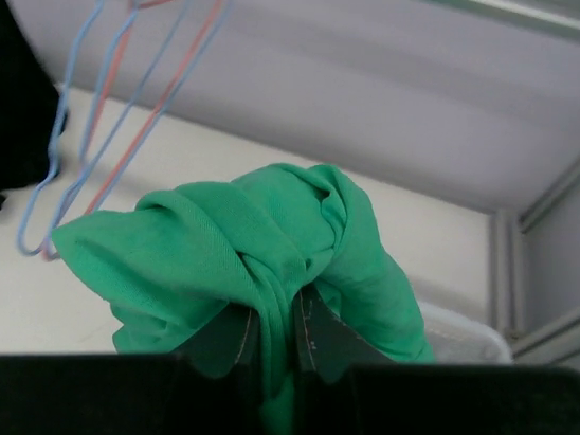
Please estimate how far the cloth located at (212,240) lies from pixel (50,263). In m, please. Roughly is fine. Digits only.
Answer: 0.64
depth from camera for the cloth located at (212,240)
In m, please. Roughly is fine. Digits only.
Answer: 0.11
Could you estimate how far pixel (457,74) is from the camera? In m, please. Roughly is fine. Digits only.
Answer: 0.67
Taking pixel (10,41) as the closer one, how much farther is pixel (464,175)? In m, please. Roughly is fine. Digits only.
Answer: 0.18
